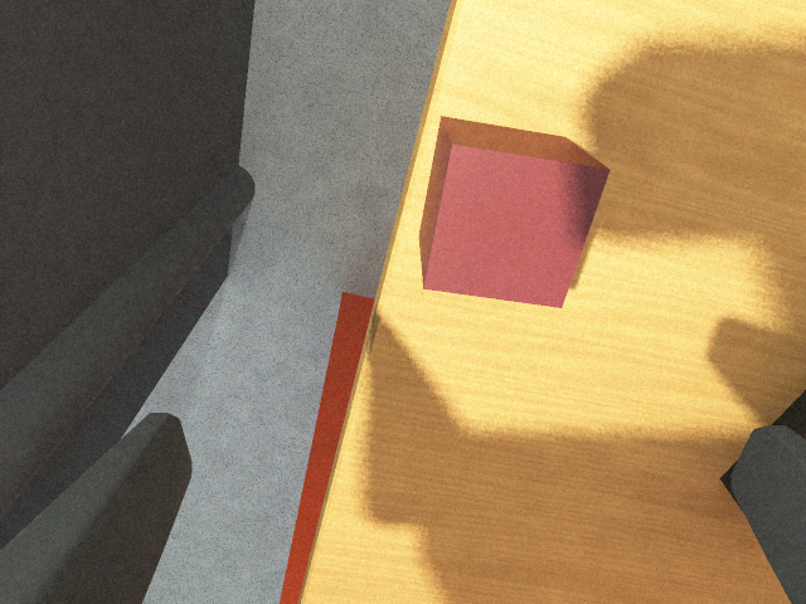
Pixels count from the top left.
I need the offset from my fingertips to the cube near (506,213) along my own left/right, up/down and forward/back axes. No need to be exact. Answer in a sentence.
The move is 0.02m to the right, 0.02m up and 0.08m forward.

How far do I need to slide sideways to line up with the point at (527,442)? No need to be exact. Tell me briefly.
0.05m to the right, approximately.

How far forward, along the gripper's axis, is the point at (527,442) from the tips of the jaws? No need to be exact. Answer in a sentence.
That'd be 0.12m.

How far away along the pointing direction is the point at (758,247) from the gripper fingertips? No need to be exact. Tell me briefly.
Still 0.13m.

